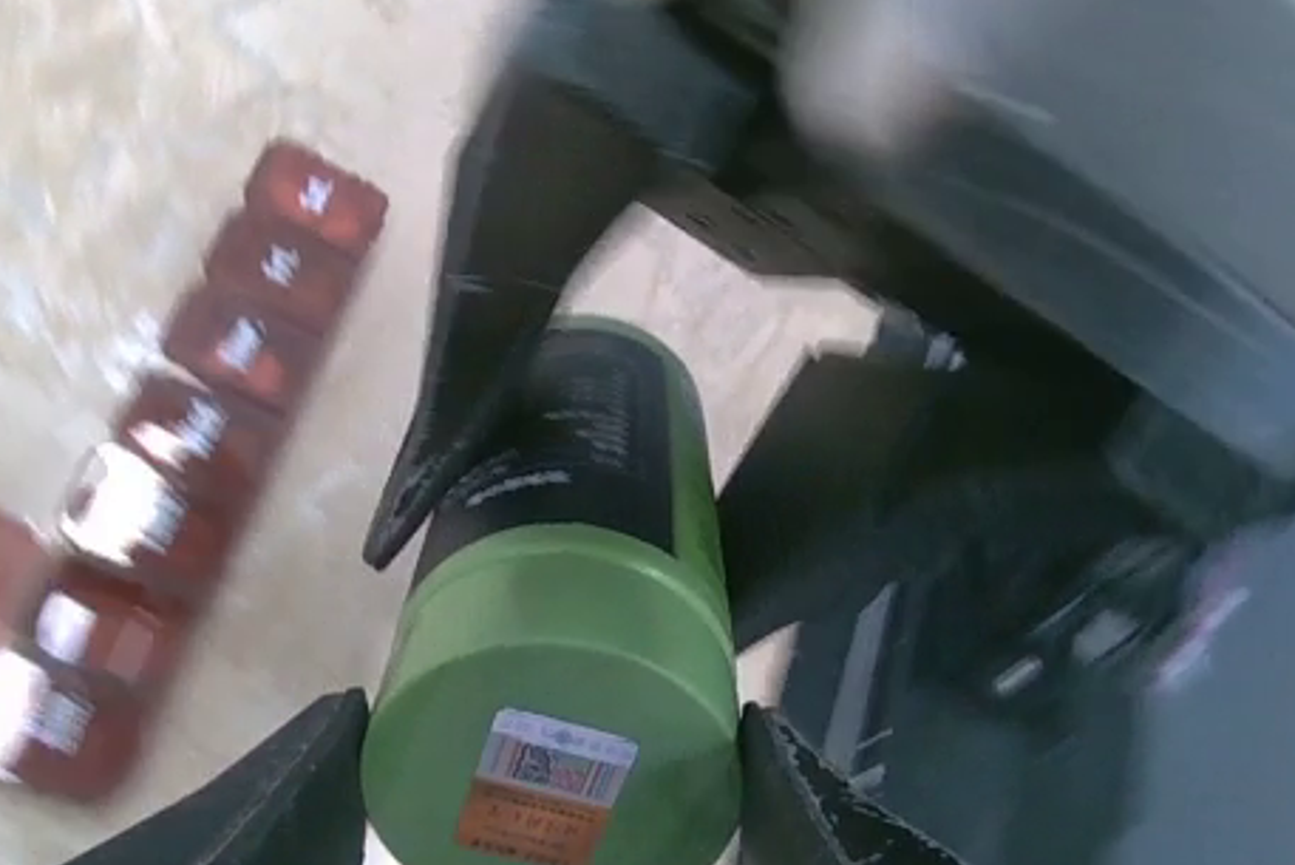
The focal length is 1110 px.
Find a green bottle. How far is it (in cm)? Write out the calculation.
Pixel: (548, 758)
Opposite edges: (400, 621), (726, 621)
Size in the image = 726 - 400 = 326 px
Actual size ≈ 4.4 cm
Depth = focal length · actual size / size in the image = 1110 · 4.4 / 326 = 15.0 cm
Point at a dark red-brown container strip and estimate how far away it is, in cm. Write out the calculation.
Pixel: (296, 185)
Opposite edges: (255, 167), (380, 229)
Size in the image = √((380 - 255)² + (229 - 167)²) = 140 px
Actual size ≈ 4.0 cm
Depth = focal length · actual size / size in the image = 1110 · 4.0 / 140 = 31.7 cm
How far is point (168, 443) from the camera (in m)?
0.286
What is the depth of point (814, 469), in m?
0.183
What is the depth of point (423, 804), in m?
0.142
